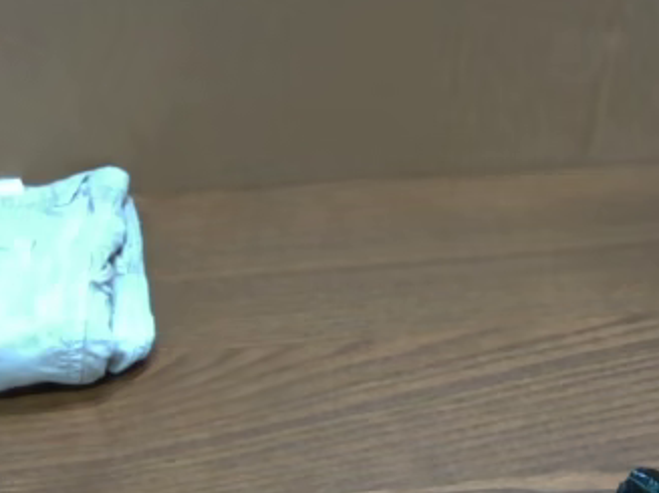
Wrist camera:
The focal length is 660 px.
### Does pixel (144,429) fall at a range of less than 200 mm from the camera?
No.

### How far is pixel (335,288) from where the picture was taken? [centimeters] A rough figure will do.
46 cm.

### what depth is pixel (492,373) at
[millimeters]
382 mm.

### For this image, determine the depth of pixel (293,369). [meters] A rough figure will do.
0.38 m.

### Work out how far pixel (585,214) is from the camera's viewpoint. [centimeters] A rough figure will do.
57 cm.

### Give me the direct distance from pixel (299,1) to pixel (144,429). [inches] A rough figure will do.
15 in.

